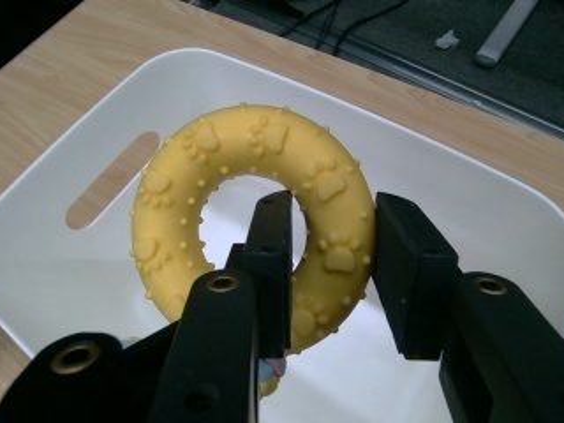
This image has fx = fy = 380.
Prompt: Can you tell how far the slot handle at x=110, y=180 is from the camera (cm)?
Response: Approx. 38 cm.

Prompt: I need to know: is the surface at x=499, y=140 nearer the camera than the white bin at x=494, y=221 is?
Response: Nope.

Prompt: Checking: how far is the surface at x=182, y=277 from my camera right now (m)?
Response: Approx. 0.10 m.

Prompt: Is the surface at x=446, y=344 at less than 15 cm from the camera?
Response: Yep.

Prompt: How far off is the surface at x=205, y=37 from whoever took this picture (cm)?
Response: Approx. 46 cm.

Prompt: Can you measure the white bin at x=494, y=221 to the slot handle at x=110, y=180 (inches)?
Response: Approx. 13 in.

